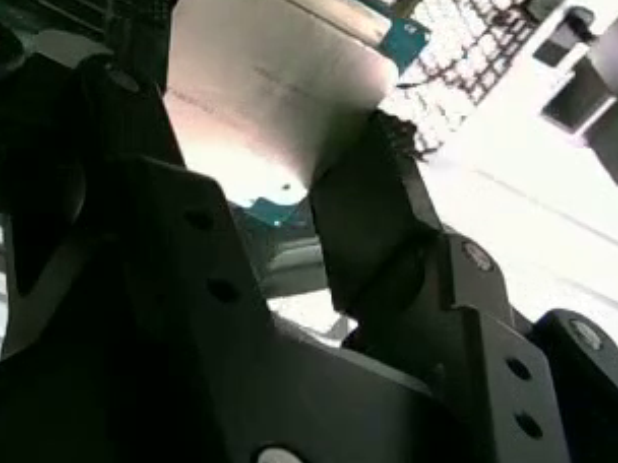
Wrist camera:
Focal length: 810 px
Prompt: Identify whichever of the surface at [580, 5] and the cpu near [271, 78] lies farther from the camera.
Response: Looks like the surface at [580, 5].

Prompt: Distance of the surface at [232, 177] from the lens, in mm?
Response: That's 156 millimeters.

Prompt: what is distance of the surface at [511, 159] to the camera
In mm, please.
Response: 477 millimeters, roughly.

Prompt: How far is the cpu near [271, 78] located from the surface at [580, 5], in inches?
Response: Just about 4.9 inches.

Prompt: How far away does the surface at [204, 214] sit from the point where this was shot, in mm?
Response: Estimated at 87 millimeters.

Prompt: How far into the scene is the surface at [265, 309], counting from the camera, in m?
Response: Depth: 0.080 meters.

